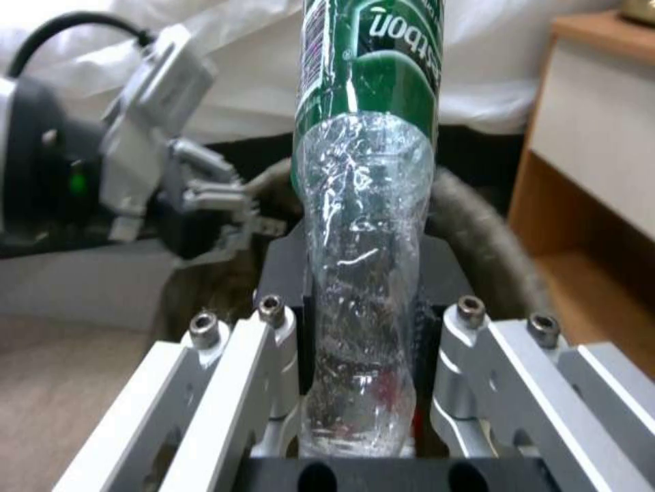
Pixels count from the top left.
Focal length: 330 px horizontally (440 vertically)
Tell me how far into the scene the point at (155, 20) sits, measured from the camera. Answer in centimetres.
Approximately 41.4 centimetres.
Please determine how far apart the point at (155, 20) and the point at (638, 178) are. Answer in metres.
0.635 metres
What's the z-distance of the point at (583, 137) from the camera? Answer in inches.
The point at (583, 137) sits about 19.3 inches away.
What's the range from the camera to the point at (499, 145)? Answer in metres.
Maybe 0.647 metres.
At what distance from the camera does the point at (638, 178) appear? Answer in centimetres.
Looks like 42.1 centimetres.
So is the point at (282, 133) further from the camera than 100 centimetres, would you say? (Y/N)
N
